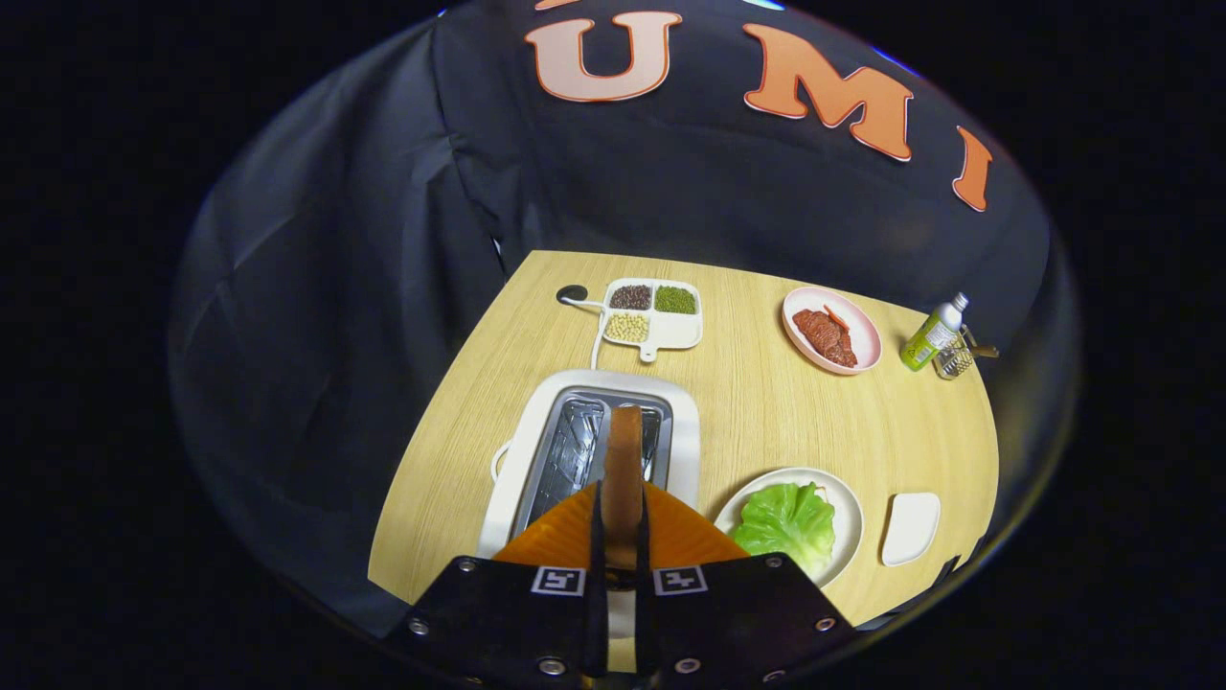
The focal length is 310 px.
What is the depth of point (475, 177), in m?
0.604
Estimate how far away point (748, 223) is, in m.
0.574
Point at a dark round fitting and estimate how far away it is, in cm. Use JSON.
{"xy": [572, 293], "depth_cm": 52.5}
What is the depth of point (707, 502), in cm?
29.7
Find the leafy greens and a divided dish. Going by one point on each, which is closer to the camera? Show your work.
Leafy greens: pixel (787, 522), depth ≈ 23.7 cm
Divided dish: pixel (675, 331), depth ≈ 44.6 cm
Compare the depths: 23.7 < 44.6
Closer: leafy greens
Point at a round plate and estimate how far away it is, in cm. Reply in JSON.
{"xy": [843, 513], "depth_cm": 25.2}
